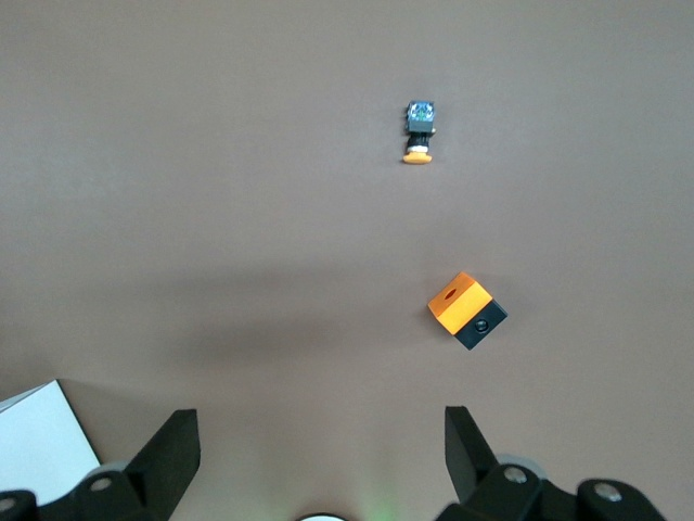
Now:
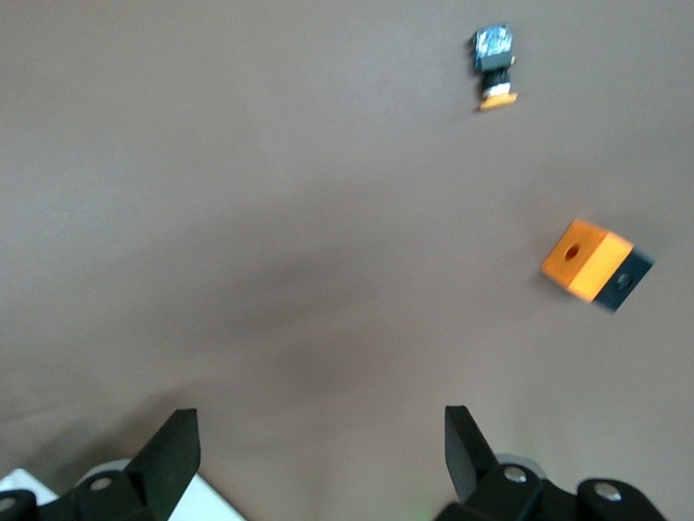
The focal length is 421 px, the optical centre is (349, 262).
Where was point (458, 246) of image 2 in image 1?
[363, 268]
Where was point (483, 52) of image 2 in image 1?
[412, 118]
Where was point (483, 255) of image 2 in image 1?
[382, 281]
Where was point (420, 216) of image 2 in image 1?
[338, 233]
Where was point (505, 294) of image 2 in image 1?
[394, 320]
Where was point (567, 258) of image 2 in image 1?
[445, 298]
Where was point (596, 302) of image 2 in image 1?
[457, 337]
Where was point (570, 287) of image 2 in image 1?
[439, 319]
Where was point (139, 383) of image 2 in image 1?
[54, 316]
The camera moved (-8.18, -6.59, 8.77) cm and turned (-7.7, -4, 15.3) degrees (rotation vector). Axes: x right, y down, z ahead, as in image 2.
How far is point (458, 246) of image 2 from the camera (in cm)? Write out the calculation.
Same point in image 1: (363, 268)
Lens distortion: small
Without the rotation = (363, 268) rotated by (7.7, 4, -15.3) degrees = (386, 204)
Disparity in x = 386 - 458 = -72 px
Pixels from centre = 386 - 349 = 37 px
Depth = (focal length * move right - pixels from centre * move ahead) / disparity = (421 * (-8.18) - 37 * 8.77) / (-72) = (-3443.78 - 324.49) / (-72) = -3768.27 / (-72) = 52.3 cm
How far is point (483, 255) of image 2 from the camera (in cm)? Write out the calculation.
Same point in image 1: (382, 281)
Lens distortion: small
Without the rotation = (382, 281) rotated by (7.7, 4, -15.3) degrees = (408, 211)
Disparity in x = 408 - 483 = -75 px
Pixels from centre = 408 - 349 = 59 px
Depth = (focal length * move right - pixels from centre * move ahead) / disparity = (421 * (-8.18) - 59 * 8.77) / (-75) = (-3443.78 - 517.43) / (-75) = -3961.21 / (-75) = 52.8 cm
